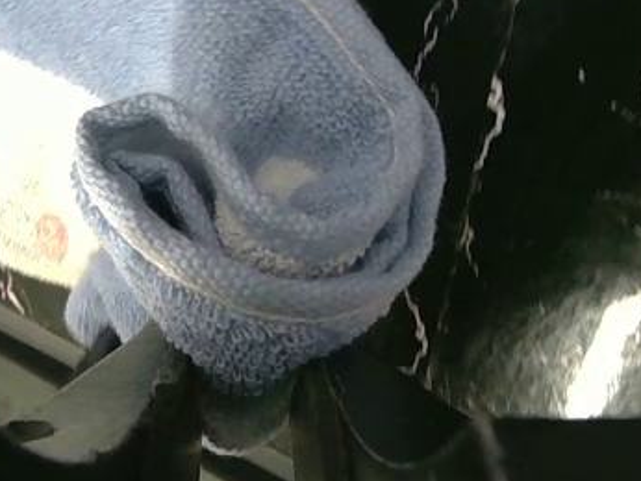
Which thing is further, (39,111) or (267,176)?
(39,111)

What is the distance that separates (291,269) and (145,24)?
5.8 centimetres

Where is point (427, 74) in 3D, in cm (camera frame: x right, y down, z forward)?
(1.8, -2.9, 12.7)

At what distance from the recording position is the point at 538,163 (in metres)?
0.128

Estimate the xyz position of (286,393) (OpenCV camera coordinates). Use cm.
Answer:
(-0.6, 2.5, 12.1)

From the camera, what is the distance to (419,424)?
76mm

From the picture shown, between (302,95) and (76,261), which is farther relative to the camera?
(76,261)

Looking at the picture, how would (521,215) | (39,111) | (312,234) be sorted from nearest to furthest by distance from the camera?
(312,234), (521,215), (39,111)

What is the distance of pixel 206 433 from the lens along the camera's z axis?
0.418 ft

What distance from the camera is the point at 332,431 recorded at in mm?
89

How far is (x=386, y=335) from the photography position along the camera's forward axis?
0.178 m

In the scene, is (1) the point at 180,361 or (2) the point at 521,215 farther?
(2) the point at 521,215

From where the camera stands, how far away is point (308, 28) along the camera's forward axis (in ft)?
0.376

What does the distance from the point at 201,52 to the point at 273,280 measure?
1.80 inches

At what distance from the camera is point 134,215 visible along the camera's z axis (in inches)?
4.14

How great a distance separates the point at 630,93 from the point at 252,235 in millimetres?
61

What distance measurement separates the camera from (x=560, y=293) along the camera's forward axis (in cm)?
14.5

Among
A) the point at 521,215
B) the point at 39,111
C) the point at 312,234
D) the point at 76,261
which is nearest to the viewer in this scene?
the point at 312,234

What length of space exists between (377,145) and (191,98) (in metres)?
0.035

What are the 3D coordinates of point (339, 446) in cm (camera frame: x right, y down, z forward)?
(0.2, 2.3, 8.5)

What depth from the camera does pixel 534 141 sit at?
12.6 centimetres

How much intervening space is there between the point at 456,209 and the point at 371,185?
36mm

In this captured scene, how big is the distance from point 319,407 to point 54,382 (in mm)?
238
